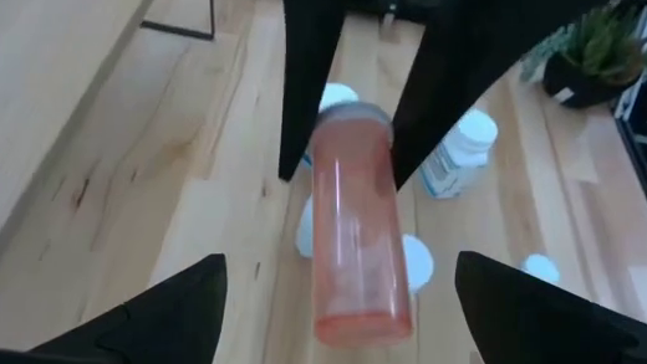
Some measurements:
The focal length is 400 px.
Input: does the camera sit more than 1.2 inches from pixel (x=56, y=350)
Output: Yes.
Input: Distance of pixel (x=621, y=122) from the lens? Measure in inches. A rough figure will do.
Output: About 22 inches.
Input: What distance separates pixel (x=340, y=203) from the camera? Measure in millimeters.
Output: About 103 millimeters.
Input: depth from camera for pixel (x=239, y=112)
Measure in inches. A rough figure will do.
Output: About 17 inches.
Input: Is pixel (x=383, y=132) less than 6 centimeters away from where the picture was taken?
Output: No.
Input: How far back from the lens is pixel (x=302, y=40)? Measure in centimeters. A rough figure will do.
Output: About 10 centimeters.
